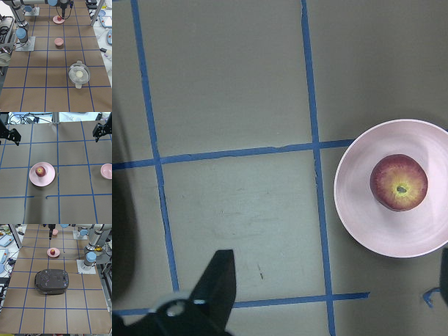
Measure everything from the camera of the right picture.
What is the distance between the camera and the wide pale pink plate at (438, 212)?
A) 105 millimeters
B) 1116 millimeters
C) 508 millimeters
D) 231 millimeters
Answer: C)
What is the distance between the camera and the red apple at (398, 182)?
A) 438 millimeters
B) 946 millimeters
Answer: A)
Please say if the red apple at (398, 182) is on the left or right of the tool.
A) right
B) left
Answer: A)
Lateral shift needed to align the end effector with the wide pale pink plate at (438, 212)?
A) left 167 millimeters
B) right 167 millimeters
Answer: B)
